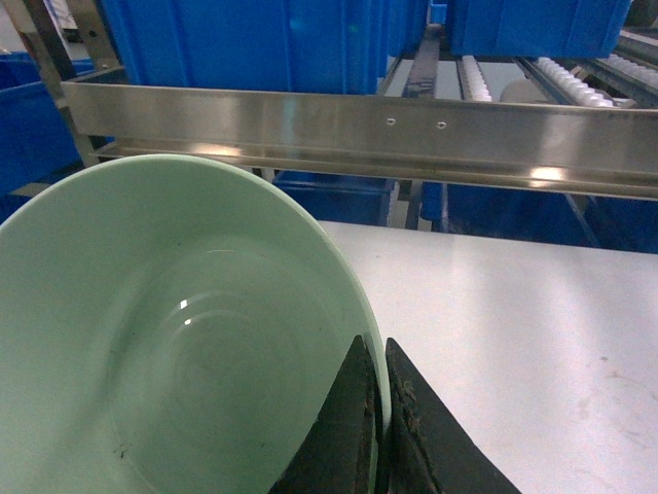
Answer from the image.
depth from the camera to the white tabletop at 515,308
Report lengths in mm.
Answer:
485
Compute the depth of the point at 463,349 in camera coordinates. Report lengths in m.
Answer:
0.441
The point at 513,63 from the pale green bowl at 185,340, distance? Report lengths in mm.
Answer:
980
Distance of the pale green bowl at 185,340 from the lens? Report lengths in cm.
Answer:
13.8
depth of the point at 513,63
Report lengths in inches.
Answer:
35.2
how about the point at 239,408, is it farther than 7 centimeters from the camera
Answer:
yes
